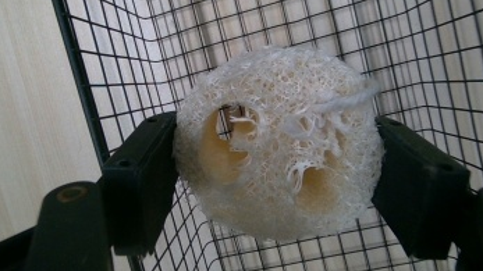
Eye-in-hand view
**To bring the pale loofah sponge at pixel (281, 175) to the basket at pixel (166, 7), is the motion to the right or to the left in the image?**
left

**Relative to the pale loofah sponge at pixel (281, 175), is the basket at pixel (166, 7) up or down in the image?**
up

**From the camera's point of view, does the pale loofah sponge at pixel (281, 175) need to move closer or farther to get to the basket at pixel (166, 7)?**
farther

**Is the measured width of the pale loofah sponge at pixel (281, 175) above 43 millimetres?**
yes

